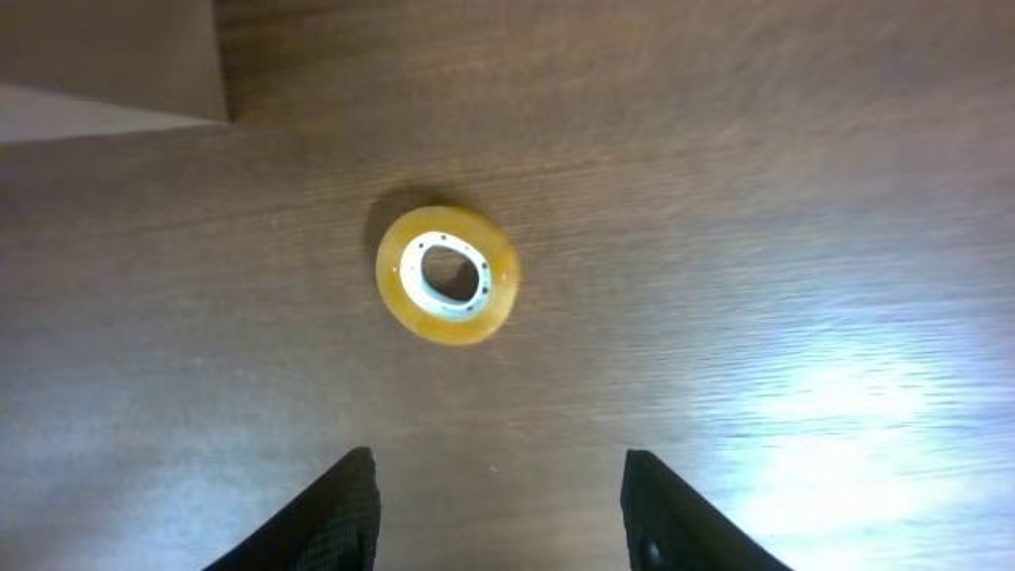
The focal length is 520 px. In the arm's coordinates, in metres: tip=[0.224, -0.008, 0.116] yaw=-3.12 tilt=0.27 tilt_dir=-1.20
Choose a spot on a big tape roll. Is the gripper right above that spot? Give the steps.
Big tape roll: pixel (452, 322)
Going straight down, the gripper lands at: (532, 313)
Gap right in the picture ≈ -0.032 m
Gap up in the picture ≈ -0.001 m
Picture right, in the arm's axes = (cos(yaw), sin(yaw)) = (cos(-3.12), sin(-3.12)) = (-1.000, -0.022)
Picture up, in the arm's axes = (-sin(yaw), cos(yaw)) = (0.022, -1.000)
Move = gap right × picture right + gap up × picture up = -0.032 × (-1.000, -0.022) + (-0.001) × (0.022, -1.000) = (0.032, 0.002) m
Target = tip + move = (0.224, -0.008) + (0.032, 0.002) = (0.256, -0.006) m
Distance to move = √(0.032² + 0.002²) = 0.032 m
Lined up (within 0.02 m)? 0.032 ≥ 0.02, so no
